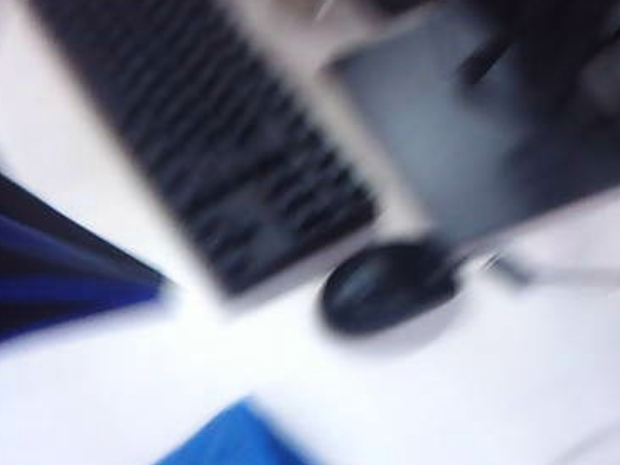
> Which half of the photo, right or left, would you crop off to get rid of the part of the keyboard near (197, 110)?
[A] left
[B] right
[A] left
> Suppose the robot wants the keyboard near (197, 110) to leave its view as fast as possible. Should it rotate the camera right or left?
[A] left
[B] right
[B] right
